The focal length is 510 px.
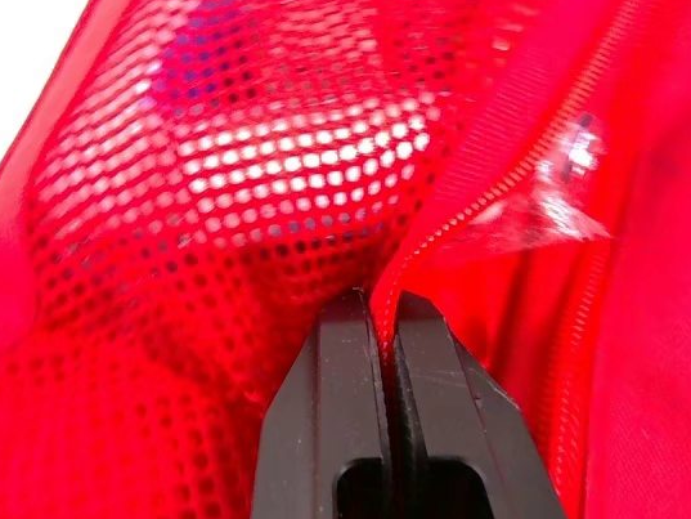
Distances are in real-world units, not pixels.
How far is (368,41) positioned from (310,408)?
71mm

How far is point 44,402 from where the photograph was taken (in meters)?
0.080

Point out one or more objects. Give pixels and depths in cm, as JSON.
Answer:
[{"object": "zip", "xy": [476, 204], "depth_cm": 8.7}]

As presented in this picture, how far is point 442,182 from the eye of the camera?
0.292 ft

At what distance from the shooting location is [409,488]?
0.062 m

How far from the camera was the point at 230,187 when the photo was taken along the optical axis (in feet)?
0.296

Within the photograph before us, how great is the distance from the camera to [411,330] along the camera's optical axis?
0.240ft

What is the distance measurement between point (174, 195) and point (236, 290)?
0.068 ft

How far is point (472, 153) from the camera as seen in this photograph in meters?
0.089

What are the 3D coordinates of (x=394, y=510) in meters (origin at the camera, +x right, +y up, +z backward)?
(0.006, -0.033, -0.065)

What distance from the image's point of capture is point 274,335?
0.089 m

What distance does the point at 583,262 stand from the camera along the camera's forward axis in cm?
10.2

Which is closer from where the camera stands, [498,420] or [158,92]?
[498,420]

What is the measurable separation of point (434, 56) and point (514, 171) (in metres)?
0.028

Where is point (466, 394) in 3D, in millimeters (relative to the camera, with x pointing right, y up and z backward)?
(15, -17, -64)

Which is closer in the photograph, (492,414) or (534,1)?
(492,414)

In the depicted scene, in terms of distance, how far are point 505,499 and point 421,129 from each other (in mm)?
62
